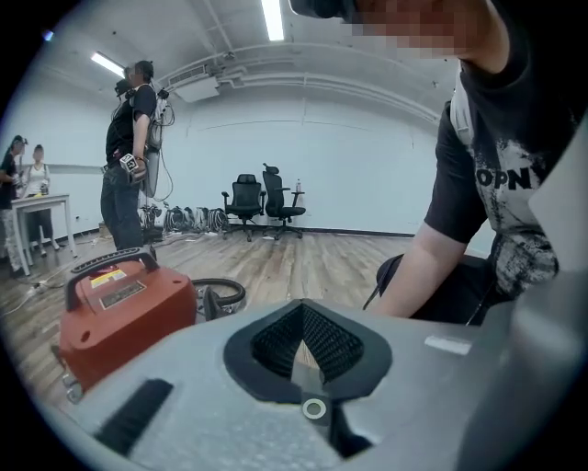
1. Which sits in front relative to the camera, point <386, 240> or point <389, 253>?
point <389, 253>
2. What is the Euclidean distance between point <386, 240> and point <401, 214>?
84 centimeters
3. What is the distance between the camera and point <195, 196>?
251 centimeters
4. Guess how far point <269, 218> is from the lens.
268 centimeters
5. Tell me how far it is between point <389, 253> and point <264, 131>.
299 centimeters
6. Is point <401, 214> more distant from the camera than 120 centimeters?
yes
